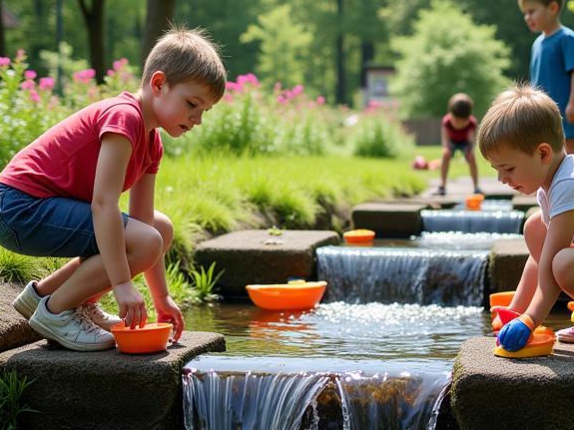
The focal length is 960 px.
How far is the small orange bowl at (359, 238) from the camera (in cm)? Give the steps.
Endpoints: (342, 236), (375, 236)
Physical size ≈ 26.8 cm
Size in the image = 375 - 342 = 33 px
Distance from the camera = focal length × physical size / size in the image = 960 × 26.8 / 33 = 779.6 cm
